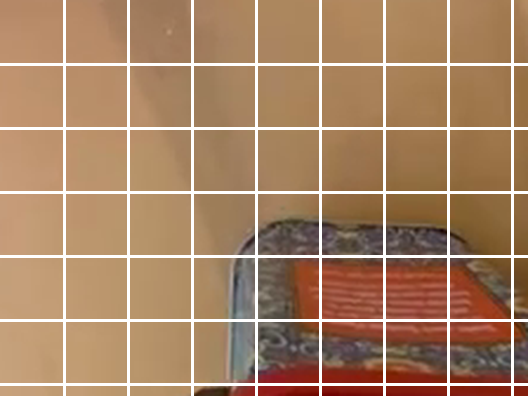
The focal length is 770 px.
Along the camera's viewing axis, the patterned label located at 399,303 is ten centimetres out.
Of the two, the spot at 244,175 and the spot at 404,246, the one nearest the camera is the spot at 404,246.
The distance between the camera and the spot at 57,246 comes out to seventeen centimetres.
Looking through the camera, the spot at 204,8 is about fifteen centimetres away.
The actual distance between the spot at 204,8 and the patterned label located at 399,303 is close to eight centimetres.
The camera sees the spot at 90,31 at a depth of sixteen centimetres.
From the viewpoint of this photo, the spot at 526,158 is fourteen centimetres away.
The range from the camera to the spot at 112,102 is sixteen centimetres.
